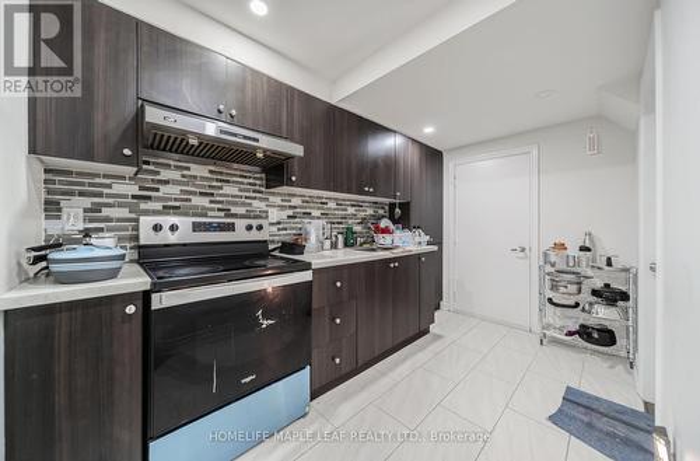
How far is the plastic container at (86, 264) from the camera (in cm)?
97.3
